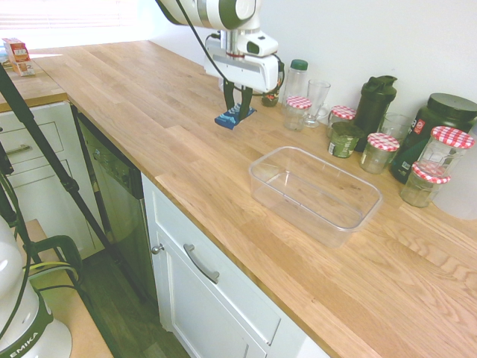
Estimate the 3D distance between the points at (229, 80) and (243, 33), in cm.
12.9
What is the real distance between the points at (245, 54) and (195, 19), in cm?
13.1
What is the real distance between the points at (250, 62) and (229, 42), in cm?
6.1
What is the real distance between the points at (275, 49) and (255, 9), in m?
0.091
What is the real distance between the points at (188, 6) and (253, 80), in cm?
20.1
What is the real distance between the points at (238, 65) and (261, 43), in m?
0.087
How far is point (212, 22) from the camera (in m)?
0.525
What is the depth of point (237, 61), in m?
0.660
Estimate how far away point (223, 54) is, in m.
0.672
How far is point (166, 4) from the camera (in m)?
0.538
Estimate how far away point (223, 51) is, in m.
0.666
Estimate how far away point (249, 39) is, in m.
0.595
